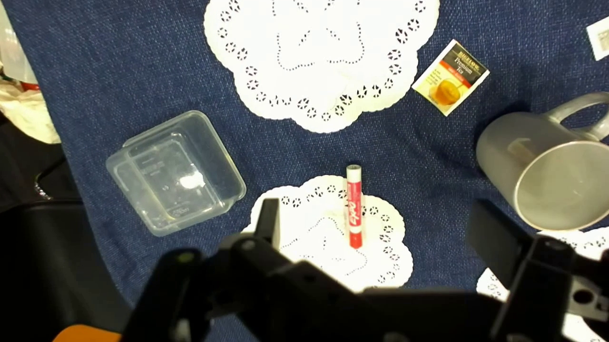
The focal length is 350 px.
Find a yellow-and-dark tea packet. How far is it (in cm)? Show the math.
Position in the image: (451, 79)
Opposite edges: (432, 62), (469, 94)
Size in the image = √((469 - 432)² + (94 - 62)²) = 49 px
Physical size ≈ 5.6 cm
Depth = focal length · physical size / size in the image = 350 · 5.6 / 49 = 40.0 cm
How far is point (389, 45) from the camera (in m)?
0.38
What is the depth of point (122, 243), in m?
0.53
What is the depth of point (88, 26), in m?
0.41
